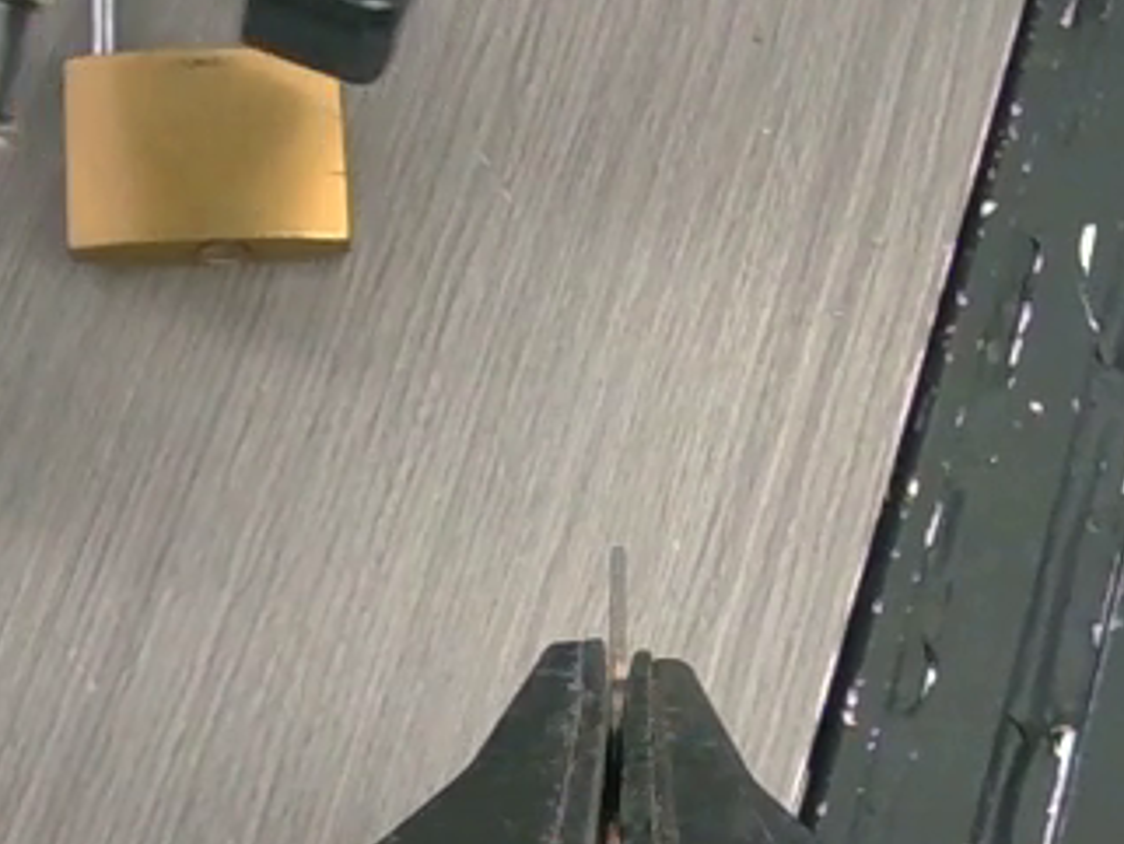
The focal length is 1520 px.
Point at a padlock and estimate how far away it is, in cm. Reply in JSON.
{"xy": [204, 124], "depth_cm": 36.5}
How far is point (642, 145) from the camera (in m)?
0.40
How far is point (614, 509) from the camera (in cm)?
37.8
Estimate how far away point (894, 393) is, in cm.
39.5
